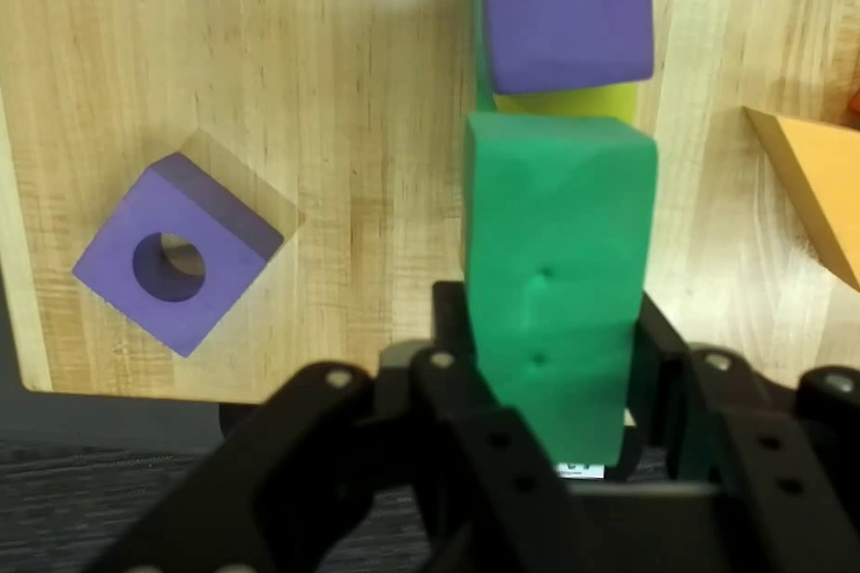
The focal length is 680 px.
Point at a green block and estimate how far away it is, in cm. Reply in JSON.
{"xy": [558, 169], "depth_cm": 14.0}
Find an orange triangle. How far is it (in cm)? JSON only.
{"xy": [851, 174], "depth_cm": 31.0}
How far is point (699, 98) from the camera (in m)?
0.34
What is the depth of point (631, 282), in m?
0.14
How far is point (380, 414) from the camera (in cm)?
11.6
